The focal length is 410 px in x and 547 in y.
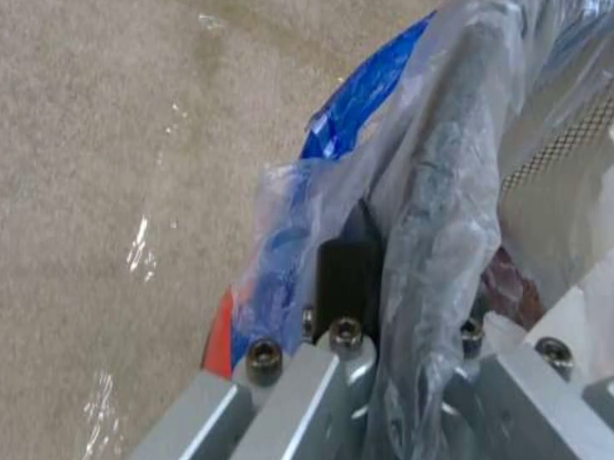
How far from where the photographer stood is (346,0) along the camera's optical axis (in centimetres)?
80.7

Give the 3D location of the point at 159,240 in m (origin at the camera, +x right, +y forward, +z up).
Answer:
(-0.179, 0.523, -0.009)

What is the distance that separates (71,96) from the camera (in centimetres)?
54.2

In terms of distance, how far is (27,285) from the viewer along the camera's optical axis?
0.462 m

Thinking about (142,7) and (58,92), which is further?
(142,7)

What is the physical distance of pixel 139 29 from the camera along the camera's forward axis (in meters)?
0.611

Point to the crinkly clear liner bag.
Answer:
(441, 184)

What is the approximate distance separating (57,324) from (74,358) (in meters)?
0.034

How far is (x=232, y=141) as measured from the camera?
1.990 ft

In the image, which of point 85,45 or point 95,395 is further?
point 85,45

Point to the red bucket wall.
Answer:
[220, 341]

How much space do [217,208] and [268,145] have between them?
0.115m

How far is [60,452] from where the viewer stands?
43.2 cm

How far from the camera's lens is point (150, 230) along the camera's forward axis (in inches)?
20.60

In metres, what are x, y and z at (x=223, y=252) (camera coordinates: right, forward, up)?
(-0.106, 0.545, -0.022)

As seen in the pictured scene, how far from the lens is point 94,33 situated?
58.1 centimetres

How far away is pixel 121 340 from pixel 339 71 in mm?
486

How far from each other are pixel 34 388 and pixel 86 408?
5.0 cm

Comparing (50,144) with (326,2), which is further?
(326,2)
